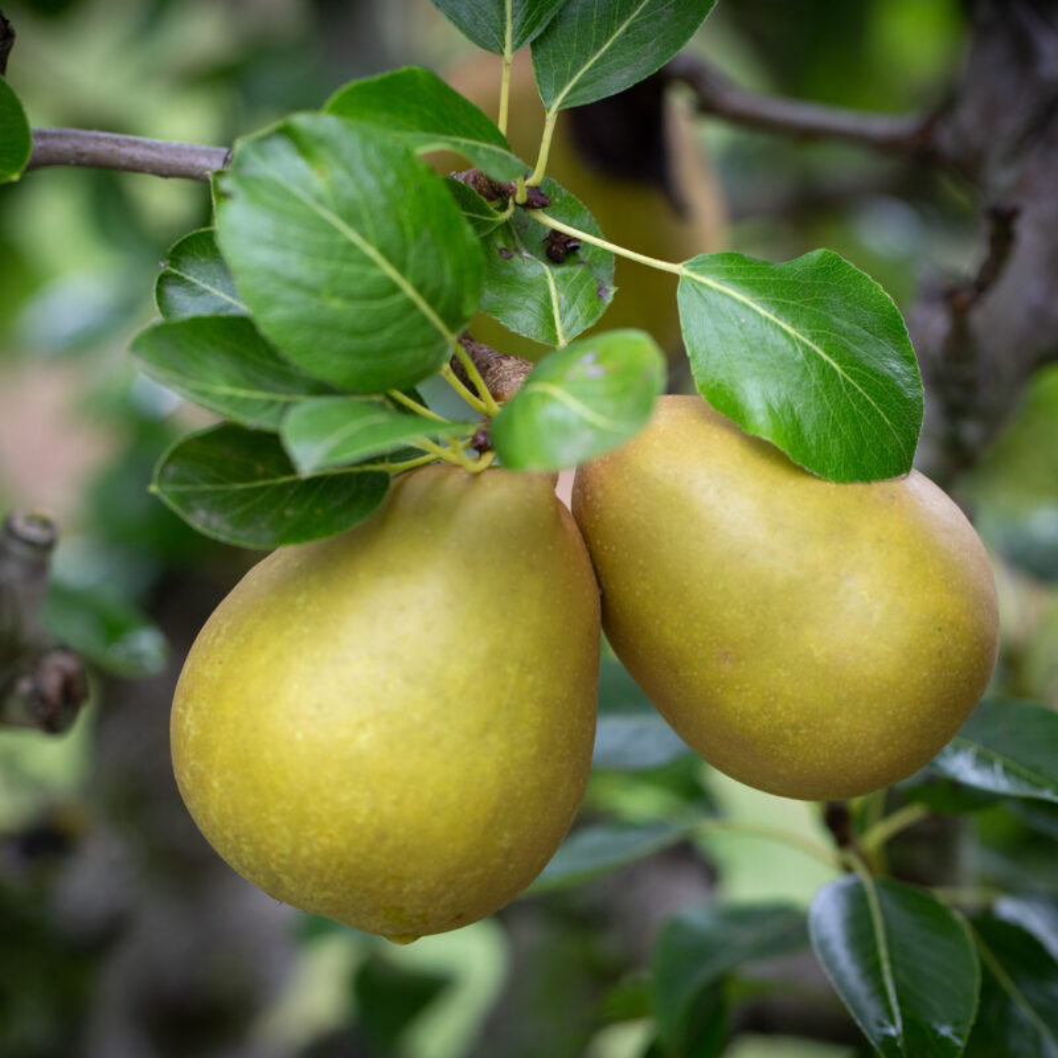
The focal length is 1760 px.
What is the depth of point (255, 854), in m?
0.298
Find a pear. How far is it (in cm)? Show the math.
Position in the image: (401, 708)
Edges: (270, 890), (552, 482)
Size in the image = sqrt((552 - 270)**2 + (890 - 482)**2) = 496 px
Actual size ~ 8.4 cm
Depth = focal length * actual size / size in the image = 1760 * 8.4 / 496 = 29.8 cm
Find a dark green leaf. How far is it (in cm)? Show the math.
Position in the image: (347, 251)
Edges: (257, 135), (437, 368)
Size in the image = sqrt((437 - 257)**2 + (368 - 135)**2) = 294 px
Actual size ~ 4.6 cm
Depth = focal length * actual size / size in the image = 1760 * 4.6 / 294 = 27.5 cm
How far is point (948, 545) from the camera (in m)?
0.317
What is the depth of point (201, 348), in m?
0.289
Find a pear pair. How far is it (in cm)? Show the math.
Position in the image: (489, 661)
Edges: (179, 767), (979, 556)
Size in the image = sqrt((979 - 179)**2 + (767 - 556)**2) = 827 px
Actual size ~ 14.4 cm
Depth = focal length * actual size / size in the image = 1760 * 14.4 / 827 = 30.6 cm
